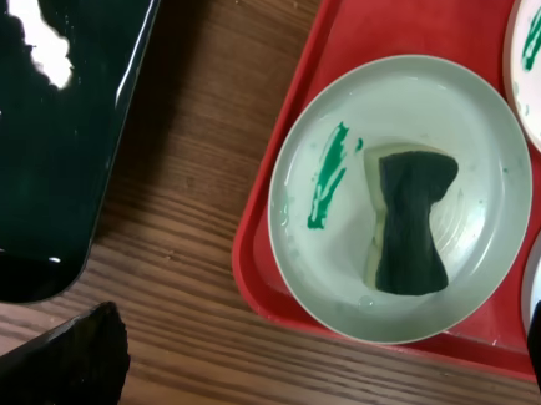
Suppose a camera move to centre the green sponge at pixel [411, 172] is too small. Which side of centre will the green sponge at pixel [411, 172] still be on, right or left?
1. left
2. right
2

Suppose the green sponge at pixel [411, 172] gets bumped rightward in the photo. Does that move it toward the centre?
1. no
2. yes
1

